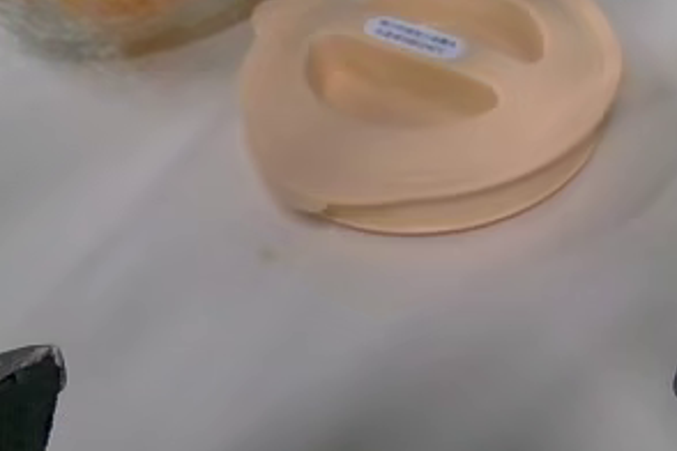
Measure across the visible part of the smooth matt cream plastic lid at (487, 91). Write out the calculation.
Real size ≈ 12.8 cm
Edges: (244, 124), (621, 73)
Size in pixels = sqrt((621 - 244)^2 + (124 - 73)^2) = 380 px
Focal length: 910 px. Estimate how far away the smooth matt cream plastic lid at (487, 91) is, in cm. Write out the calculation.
Depth = focal length * real size / size in pixels = 910 * 12.8 / 380 = 30.7 cm
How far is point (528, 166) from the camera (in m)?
0.28
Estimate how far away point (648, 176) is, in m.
0.28
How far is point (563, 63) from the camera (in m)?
0.31
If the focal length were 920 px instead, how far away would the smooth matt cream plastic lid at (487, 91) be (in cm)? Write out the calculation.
Depth = focal length * real size / size in pixels = 920 * 12.8 / 380 = 31.0 cm
